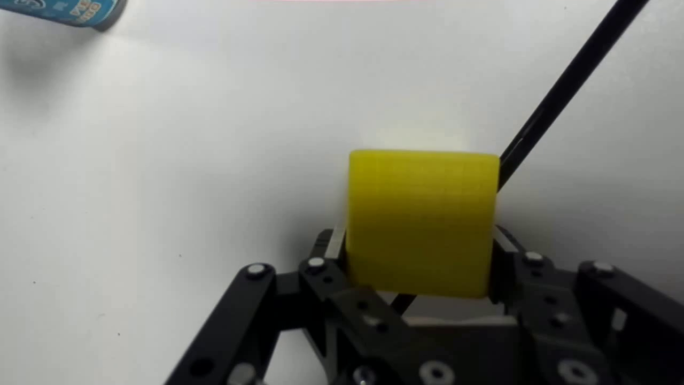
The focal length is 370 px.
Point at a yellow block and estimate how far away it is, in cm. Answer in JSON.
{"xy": [421, 191], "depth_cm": 13.4}
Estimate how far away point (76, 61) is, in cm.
22.6
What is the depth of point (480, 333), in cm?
9.0
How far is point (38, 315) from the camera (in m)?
0.288
